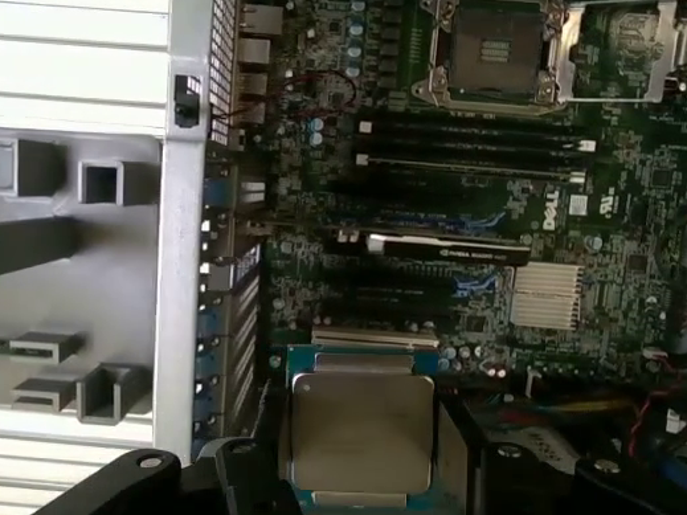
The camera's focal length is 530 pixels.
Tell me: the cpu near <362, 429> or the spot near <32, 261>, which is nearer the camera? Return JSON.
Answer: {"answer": "cpu"}
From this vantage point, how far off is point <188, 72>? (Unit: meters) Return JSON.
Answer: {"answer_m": 0.199}
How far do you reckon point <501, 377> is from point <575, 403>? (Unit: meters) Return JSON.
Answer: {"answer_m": 0.062}
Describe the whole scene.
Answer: A gripper holds a square processor with a metal top over the inside of a Dell computer. The green motherboard has an empty-looking processor socket at the top, several dark slots, a pale heatsink and some coloured wires. On the left are the metal case edge and a grey panel with raised shapes.
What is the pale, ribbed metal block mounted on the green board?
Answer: It is a heatsink.
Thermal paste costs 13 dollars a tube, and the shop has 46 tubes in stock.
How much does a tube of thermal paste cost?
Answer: A tube of thermal paste costs 13 dollars.
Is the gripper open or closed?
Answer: The gripper is closed around an object, with its jaws held apart by it.
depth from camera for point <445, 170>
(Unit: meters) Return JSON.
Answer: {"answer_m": 0.352}
